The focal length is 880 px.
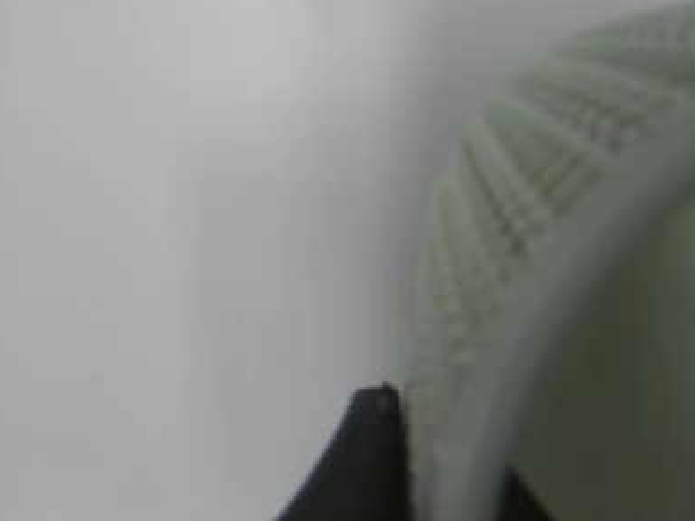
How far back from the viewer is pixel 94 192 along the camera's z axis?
0.23 metres

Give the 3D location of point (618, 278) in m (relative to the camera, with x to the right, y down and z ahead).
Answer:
(0.058, 0.004, 0.185)

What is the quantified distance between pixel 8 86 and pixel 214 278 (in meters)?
0.07

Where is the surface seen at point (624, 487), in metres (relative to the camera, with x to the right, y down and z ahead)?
(0.061, 0.050, 0.194)

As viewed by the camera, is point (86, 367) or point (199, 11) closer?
point (199, 11)

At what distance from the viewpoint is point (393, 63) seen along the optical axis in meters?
0.21

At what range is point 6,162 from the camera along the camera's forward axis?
23.3cm

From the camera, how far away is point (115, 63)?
0.721 feet

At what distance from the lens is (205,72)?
21.8cm

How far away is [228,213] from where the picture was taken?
22.9 centimetres

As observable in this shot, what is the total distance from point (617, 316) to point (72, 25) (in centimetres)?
14.6

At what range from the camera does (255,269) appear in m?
0.23

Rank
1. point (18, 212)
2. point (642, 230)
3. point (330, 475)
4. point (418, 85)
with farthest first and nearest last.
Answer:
point (18, 212) > point (418, 85) > point (642, 230) > point (330, 475)

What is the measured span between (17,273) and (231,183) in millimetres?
65

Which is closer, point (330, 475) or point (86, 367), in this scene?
point (330, 475)

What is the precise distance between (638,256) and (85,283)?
0.472ft

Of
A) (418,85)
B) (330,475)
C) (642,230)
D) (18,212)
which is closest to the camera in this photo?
(330,475)

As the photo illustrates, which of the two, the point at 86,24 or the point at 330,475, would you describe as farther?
the point at 86,24

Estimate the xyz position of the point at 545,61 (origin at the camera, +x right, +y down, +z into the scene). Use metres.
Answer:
(0.047, -0.047, 0.205)

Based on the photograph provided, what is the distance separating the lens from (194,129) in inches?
8.78

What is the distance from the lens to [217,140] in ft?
0.73

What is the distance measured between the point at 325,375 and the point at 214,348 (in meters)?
0.03

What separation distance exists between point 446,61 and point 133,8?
7.7 centimetres
